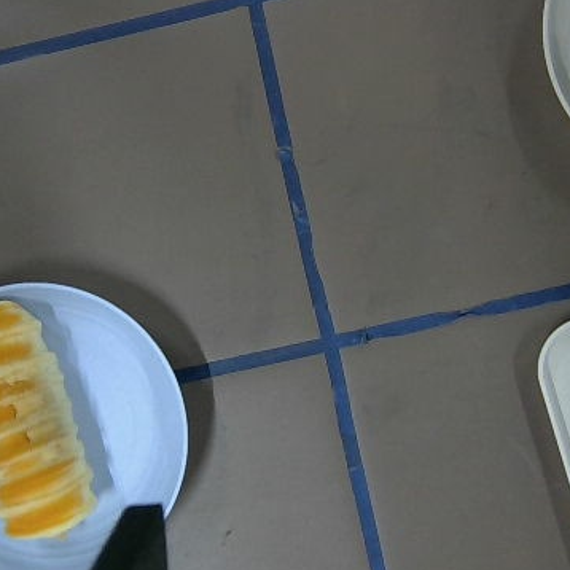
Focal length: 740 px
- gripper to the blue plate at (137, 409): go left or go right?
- Left, as far as I can tell.
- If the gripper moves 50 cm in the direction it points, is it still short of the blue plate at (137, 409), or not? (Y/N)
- N
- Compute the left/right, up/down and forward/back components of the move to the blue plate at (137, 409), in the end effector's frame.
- It's 14.3 cm to the left, 8.8 cm down and 33.1 cm forward.
